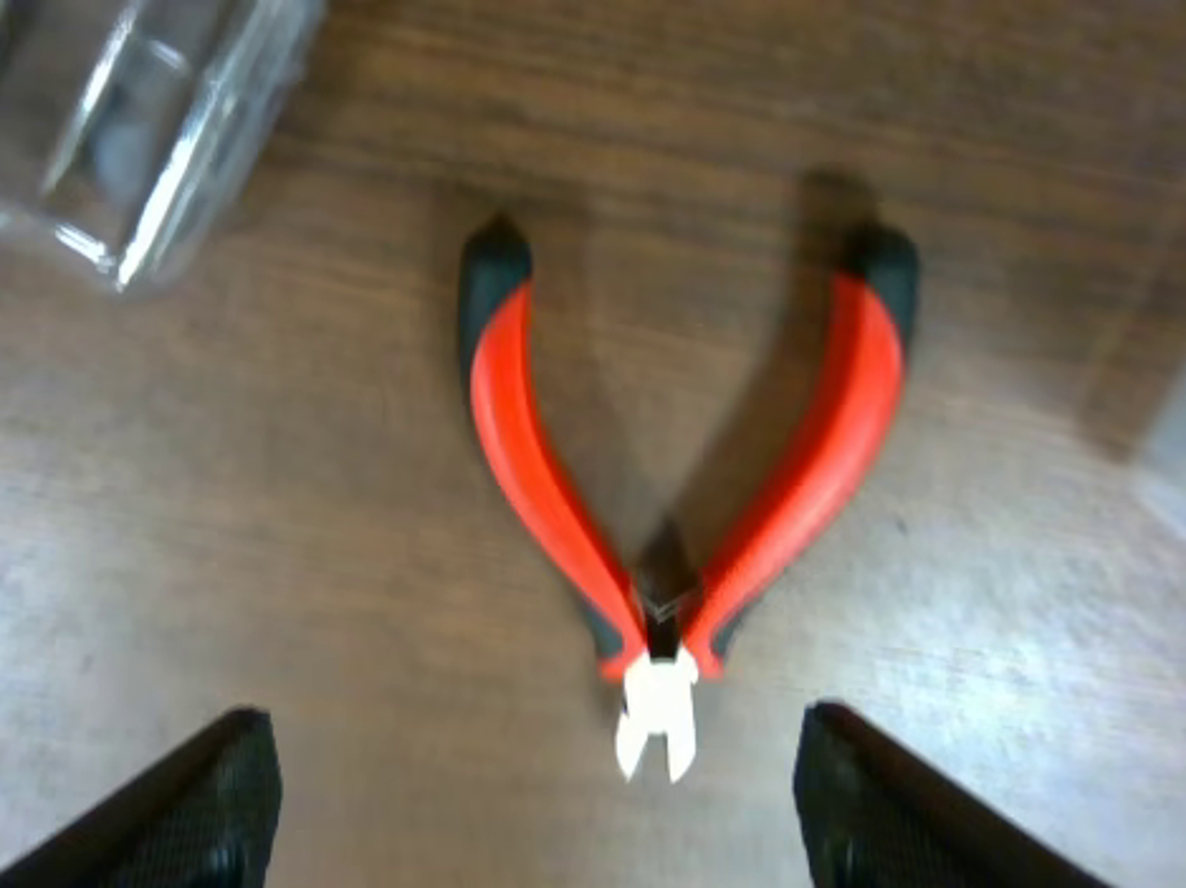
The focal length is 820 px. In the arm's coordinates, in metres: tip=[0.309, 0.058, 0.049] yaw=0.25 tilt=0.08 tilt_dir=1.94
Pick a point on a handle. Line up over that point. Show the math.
Handle: pixel (494, 294)
Where the gripper would land: (540, 556)
Gap right in the image ≈ -0.007 m
Gap up in the image ≈ 0.044 m
Image right, in the arm's axes = (cos(yaw), sin(yaw)) = (cos(0.25), sin(0.25)) = (0.969, 0.247)
Image up, in the arm's axes = (-sin(yaw), cos(yaw)) = (-0.247, 0.969)
Move = gap right · image right + gap up · image up = -0.007 · (0.969, 0.247) + 0.044 · (-0.247, 0.969) = (-0.018, 0.041) m
Target = tip + move = (0.309, 0.058) + (-0.018, 0.041) = (0.291, 0.099) m
Distance to move = √((-0.018)² + 0.041²) = 0.045 m
Lined up already (within 0.02 m)? 0.045 ≥ 0.02, so no
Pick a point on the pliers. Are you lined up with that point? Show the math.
Pliers: pixel (835, 444)
Where the gripper would land: (540, 556)
Gap right in the image ≈ 0.047 m
Gap up in the image ≈ 0.021 m
Image right, in the arm's axes = (cos(yaw), sin(yaw)) = (cos(0.25), sin(0.25)) = (0.969, 0.247)
Image up, in the arm's axes = (-sin(yaw), cos(yaw)) = (-0.247, 0.969)
Move = gap right · image right + gap up · image up = 0.047 · (0.969, 0.247) + 0.021 · (-0.247, 0.969) = (0.040, 0.032) m
Target = tip + move = (0.309, 0.058) + (0.040, 0.032) = (0.349, 0.090) m
Distance to move = √(0.040² + 0.032²) = 0.051 m
Lined up (within 0.02 m)? 0.051 ≥ 0.02, so no
